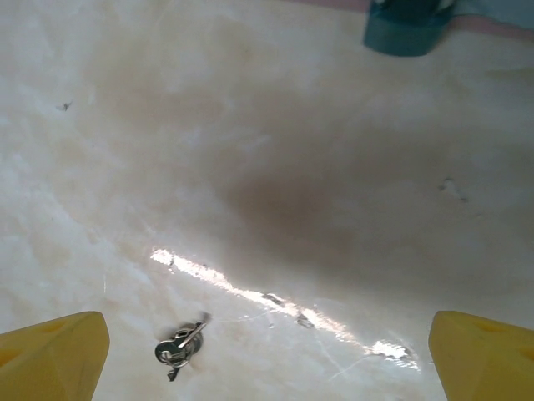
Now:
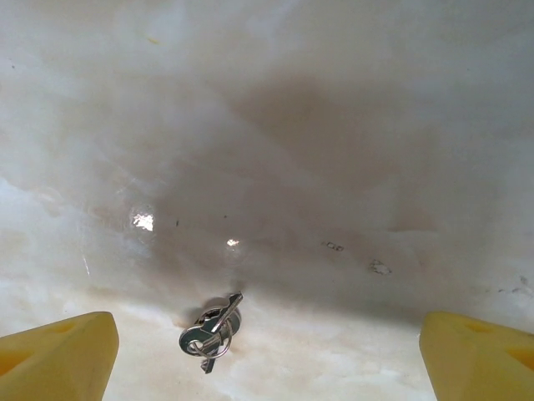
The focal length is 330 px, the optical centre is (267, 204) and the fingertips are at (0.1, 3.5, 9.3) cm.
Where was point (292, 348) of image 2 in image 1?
[235, 373]
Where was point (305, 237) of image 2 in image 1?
[255, 289]
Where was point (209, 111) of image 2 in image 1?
[205, 194]
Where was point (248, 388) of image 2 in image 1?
[198, 400]
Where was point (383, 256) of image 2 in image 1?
[308, 313]
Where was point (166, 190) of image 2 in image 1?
[168, 239]
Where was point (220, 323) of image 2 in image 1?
[186, 342]
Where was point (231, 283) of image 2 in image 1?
[199, 313]
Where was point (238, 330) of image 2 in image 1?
[198, 350]
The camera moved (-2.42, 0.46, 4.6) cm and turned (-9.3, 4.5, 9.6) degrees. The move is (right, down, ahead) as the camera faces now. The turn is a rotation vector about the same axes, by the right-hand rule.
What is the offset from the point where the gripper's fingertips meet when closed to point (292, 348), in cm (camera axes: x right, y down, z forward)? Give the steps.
In image 1: (235, 373)
Lens distortion: small
Corrected for the turn = (235, 373) rotated by (9.3, -4.5, -9.6) degrees = (234, 316)
Shift in x = 234 - 292 = -58 px
Pixels from centre = 234 - 267 = -33 px
Depth = (focal length * move right - pixels from centre * move ahead) / shift = (330 * (-2.42) - (-33) * 4.6) / (-58) = (-798.6 - (-151.8)) / (-58) = -646.8 / (-58) = 11.2 cm
Right of the camera = (x - centre x) * depth / focal length = (292 - 267) * 11.2 / 330 = 0.8 cm
Down from the camera = (y - centre y) * depth / focal length = (348 - 204) * 11.2 / 330 = 4.9 cm
Offset = (right, down, depth) - fingertips = (0.8, 4.9, 11.2) - (0.1, 3.5, 9.3) = (0.7, 1.4, 1.9) cm
Would closing now pinch that exact spot? no
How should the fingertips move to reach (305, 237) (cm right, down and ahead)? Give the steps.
In image 1: (255, 289)
Lens distortion: small
Corrected for the turn = (255, 289) rotated by (9.3, -4.5, -9.6) degrees = (239, 237)
Shift in x = 239 - 305 = -66 px
Pixels from centre = 239 - 267 = -28 px
Depth = (focal length * move right - pixels from centre * move ahead) / shift = (330 * (-2.42) - (-28) * 4.6) / (-66) = (-798.6 - (-128.8)) / (-66) = -669.8 / (-66) = 10.1 cm
Right of the camera = (x - centre x) * depth / focal length = (305 - 267) * 10.1 / 330 = 1.2 cm
Down from the camera = (y - centre y) * depth / focal length = (237 - 204) * 10.1 / 330 = 1.0 cm
Offset = (right, down, depth) - fingertips = (1.2, 1.0, 10.1) - (0.1, 3.5, 9.3) = (1.1, -2.5, 0.8) cm
Would closing now pinch that exact spot? no
